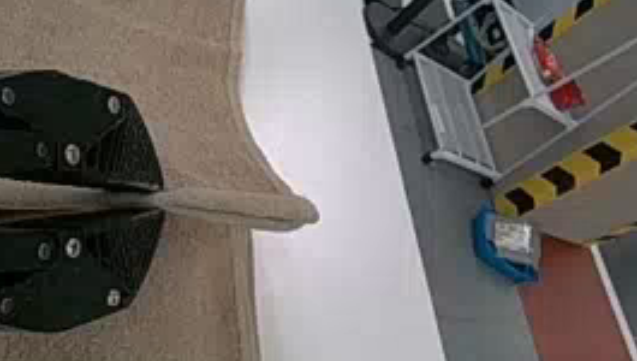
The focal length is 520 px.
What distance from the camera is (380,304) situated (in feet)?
1.26

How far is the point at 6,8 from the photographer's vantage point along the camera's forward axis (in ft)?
0.97

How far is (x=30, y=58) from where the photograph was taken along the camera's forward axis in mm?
283

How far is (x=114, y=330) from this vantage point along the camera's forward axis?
25.3 centimetres

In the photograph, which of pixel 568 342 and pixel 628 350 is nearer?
pixel 568 342

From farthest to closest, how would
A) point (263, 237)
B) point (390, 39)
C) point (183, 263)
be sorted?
point (390, 39), point (263, 237), point (183, 263)

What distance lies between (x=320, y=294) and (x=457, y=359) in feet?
4.74

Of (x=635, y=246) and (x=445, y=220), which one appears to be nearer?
(x=445, y=220)

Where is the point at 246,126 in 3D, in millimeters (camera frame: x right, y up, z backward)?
(-49, 37, -365)

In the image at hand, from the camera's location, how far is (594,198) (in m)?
2.20

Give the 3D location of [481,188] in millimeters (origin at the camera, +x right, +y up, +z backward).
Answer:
(720, -38, -2270)

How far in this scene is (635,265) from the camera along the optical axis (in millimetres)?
3009

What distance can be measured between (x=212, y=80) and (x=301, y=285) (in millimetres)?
155

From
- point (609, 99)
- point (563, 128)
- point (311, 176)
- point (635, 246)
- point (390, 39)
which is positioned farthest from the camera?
point (635, 246)

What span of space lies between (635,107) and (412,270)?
184.6cm

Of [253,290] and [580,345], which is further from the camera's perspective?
[580,345]

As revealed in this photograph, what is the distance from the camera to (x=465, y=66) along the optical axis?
106.68 inches

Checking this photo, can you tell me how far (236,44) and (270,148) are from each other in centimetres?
8.3

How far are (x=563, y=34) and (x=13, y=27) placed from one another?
2.34 metres

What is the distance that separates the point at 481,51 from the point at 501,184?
0.73 m

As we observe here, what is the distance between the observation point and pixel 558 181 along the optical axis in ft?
6.84

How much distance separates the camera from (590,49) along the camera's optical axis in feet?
6.90

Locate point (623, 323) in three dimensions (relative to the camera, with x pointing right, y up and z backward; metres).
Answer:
(1.528, -0.716, -2.515)
